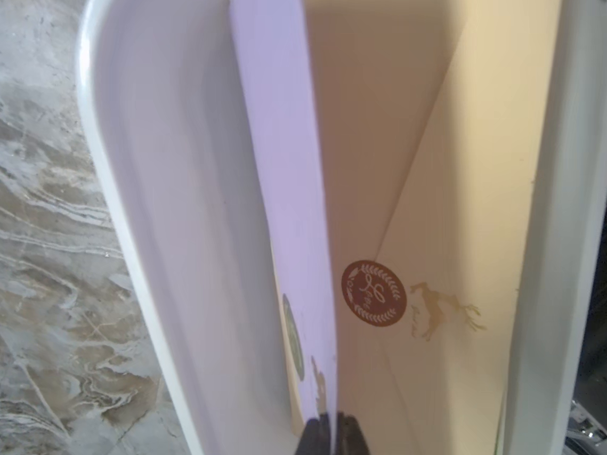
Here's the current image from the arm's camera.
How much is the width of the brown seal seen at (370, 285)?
My estimate is 0.028 metres.
